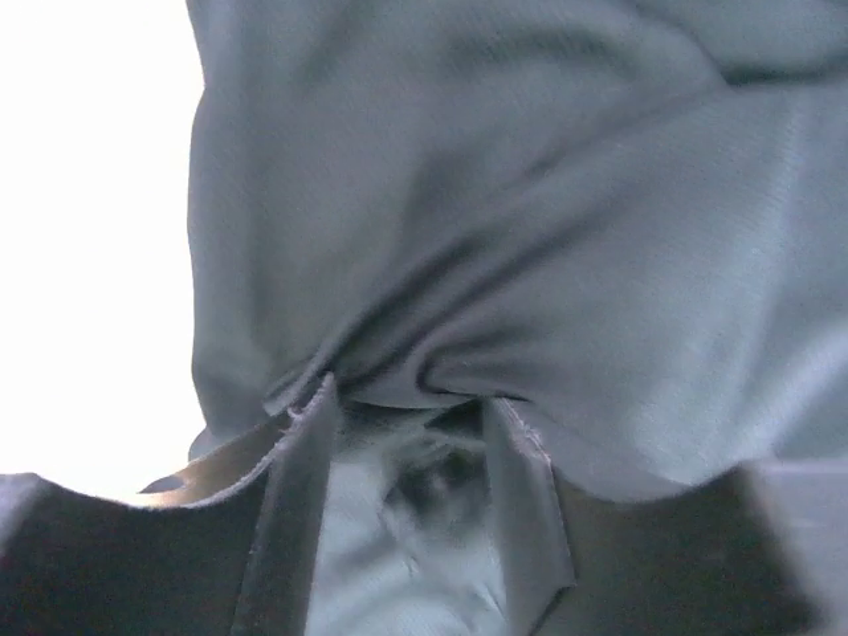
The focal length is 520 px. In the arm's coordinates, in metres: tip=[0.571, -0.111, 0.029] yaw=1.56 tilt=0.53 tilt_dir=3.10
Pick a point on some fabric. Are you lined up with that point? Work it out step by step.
Fabric: pixel (563, 208)
Spot straight below the gripper: (413, 384)
Error right in the picture ~ 0.035 m
Error up in the picture ~ 0.051 m
Picture right, in the arm's axes = (cos(yaw), sin(yaw)) = (cos(1.56), sin(1.56)) = (0.011, 1.000)
Picture up, in the arm's axes = (-sin(yaw), cos(yaw)) = (-1.000, 0.011)
Move = error right * picture right + error up * picture up = 0.035 * (0.011, 1.000) + 0.051 * (-1.000, 0.011) = (-0.051, 0.036) m
Goal = tip + move = (0.571, -0.111) + (-0.051, 0.036) = (0.520, -0.075) m
Distance to move = sqrt((-0.051)**2 + 0.036**2) = 0.062 m
Lined up (within 0.02 m)? 0.062 >= 0.02, so no
